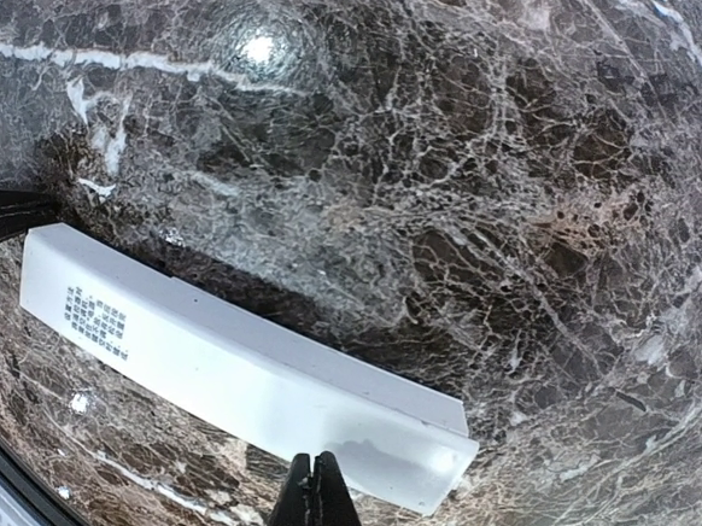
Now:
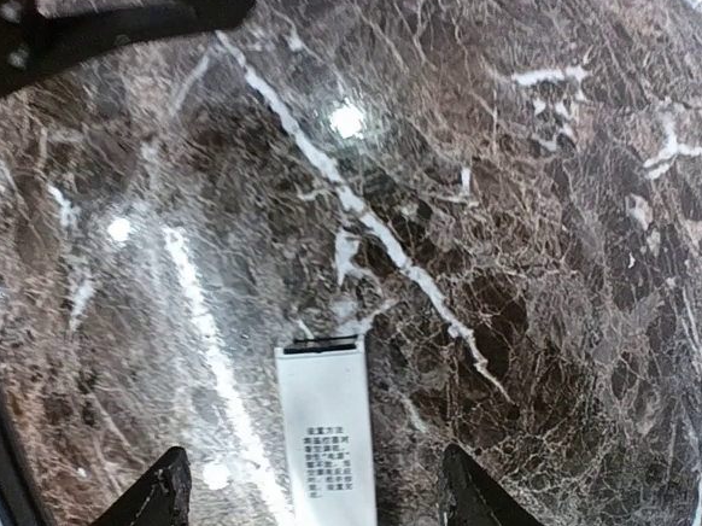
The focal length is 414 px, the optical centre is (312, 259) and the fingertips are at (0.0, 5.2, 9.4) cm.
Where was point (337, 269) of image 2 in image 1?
[79, 114]
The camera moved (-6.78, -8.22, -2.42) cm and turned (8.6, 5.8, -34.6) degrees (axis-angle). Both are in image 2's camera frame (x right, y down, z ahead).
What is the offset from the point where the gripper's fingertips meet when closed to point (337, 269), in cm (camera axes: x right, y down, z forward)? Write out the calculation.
Match in image 1: (79, 114)
Lens distortion: too large to triangulate
Estimated depth ~ 15.6 cm
Right of the camera = (x - centre x) * depth / focal length = (337 - 312) * 15.6 / 414 = 0.9 cm
Down from the camera = (y - centre y) * depth / focal length = (269 - 259) * 15.6 / 414 = 0.4 cm
Offset = (right, down, depth) - fingertips = (0.9, 0.4, 15.6) - (0.0, 5.2, 9.4) = (0.9, -4.8, 6.2) cm
Between the fingers? no
